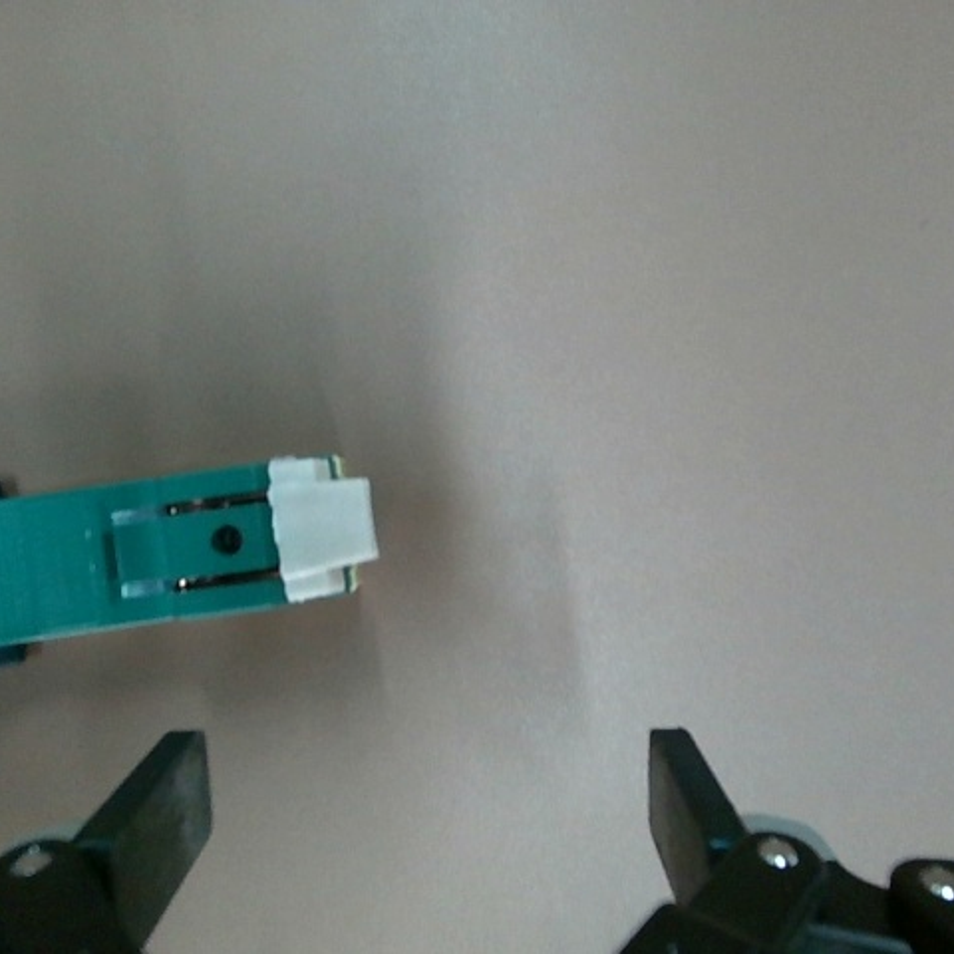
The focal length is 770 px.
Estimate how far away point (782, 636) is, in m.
0.268
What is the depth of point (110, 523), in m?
0.228
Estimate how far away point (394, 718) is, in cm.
26.0
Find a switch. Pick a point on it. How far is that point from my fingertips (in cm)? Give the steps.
Where the fingertips would meet: pixel (425, 760), depth ≈ 16.4 cm
Switch: pixel (94, 557), depth ≈ 22.6 cm
Forward = object depth - fingertip depth = 22.6 - 16.4 = 6.2 cm
Right of the fingertips ≈ -10.2 cm
Down from the fingertips ≈ -3.7 cm
Distance = √(forward² + right² + down²) = √(6.2² + (-10.2)² + (-3.7)²) = 12.5 cm
